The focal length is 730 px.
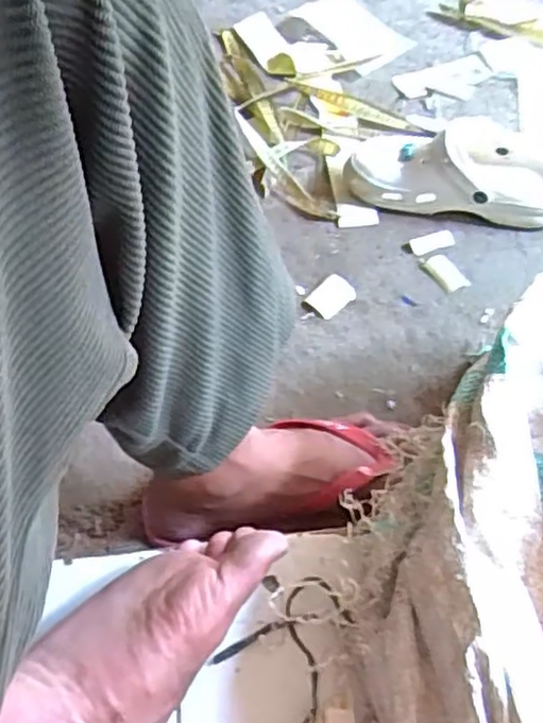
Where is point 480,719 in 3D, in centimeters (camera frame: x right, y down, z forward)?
(9.8, 16.6, 34.2)

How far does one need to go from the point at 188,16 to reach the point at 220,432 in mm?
278

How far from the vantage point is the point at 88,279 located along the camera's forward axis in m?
0.254

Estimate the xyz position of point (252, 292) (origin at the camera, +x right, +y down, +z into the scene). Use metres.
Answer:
(-0.010, -0.039, 0.405)

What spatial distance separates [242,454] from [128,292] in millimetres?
246

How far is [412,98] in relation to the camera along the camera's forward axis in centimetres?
88.6

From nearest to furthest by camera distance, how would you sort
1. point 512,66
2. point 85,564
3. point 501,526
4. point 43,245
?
1. point 43,245
2. point 501,526
3. point 85,564
4. point 512,66

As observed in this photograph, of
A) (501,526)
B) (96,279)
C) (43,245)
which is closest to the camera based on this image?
(43,245)

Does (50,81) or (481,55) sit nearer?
(50,81)

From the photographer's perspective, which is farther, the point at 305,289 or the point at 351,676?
the point at 305,289

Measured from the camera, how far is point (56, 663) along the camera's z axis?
0.424 meters

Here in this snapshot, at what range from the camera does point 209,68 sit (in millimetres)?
281

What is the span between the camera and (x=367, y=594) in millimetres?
451

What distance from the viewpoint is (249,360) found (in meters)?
0.445

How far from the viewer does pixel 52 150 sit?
21.3cm

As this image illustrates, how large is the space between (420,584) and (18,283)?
0.897 ft

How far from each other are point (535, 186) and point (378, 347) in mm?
250

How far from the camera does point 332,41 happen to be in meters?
0.914

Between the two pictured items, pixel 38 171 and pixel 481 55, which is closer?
pixel 38 171

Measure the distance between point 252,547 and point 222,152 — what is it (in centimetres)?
23.5

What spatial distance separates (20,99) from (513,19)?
35.44 inches

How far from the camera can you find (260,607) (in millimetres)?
467

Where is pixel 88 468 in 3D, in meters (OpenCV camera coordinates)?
(-0.164, 0.096, 0.662)
